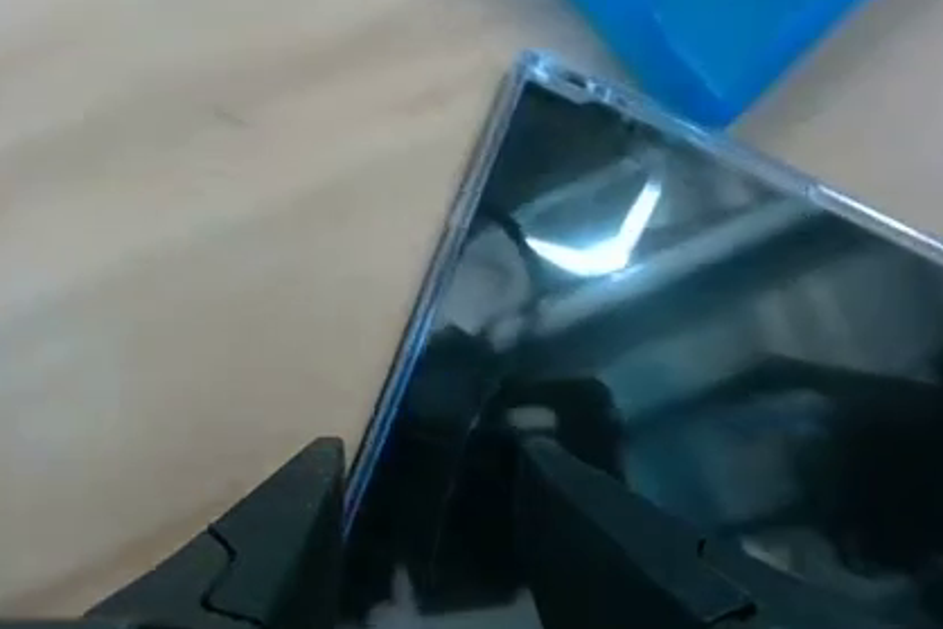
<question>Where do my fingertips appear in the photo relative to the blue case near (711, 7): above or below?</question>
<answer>below</answer>
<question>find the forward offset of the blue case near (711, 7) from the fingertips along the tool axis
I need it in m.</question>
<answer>0.032</answer>
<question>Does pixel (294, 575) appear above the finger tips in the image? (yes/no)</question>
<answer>no</answer>
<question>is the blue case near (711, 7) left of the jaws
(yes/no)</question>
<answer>no</answer>
